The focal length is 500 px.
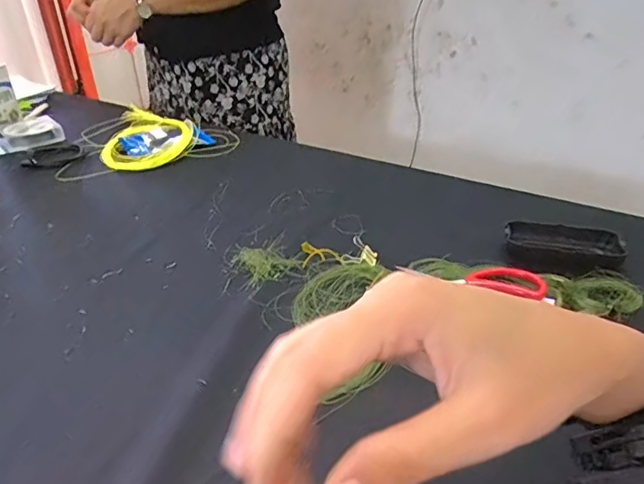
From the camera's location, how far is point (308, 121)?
60.56 inches

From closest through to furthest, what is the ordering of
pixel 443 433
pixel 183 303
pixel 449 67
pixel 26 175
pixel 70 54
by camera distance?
1. pixel 443 433
2. pixel 183 303
3. pixel 26 175
4. pixel 449 67
5. pixel 70 54

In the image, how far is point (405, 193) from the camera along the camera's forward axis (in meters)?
0.71

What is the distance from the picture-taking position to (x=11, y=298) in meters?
0.48

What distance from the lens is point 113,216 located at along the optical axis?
62.5cm

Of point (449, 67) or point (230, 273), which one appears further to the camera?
point (449, 67)

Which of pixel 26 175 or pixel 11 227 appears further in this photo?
pixel 26 175

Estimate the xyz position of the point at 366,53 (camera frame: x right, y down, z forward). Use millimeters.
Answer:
(122, -512, 1367)

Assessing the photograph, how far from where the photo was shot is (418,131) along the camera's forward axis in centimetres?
136.0

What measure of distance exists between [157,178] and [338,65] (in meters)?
0.85

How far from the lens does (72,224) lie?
609mm

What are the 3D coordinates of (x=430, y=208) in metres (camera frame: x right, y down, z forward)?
(0.150, -0.047, 0.695)

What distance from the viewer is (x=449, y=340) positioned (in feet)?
0.53

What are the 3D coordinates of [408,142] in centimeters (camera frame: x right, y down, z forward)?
(23.9, -27.4, 138.6)

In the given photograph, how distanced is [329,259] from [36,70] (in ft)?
7.47

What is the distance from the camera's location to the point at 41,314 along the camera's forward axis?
464mm

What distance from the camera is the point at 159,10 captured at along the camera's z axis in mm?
954

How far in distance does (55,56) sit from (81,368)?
91.09 inches

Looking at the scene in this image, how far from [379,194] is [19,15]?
7.058ft

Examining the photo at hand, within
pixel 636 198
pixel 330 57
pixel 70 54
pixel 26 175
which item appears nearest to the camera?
pixel 26 175

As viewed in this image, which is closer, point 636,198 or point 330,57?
point 636,198

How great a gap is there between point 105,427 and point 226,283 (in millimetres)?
174

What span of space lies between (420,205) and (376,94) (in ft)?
2.56
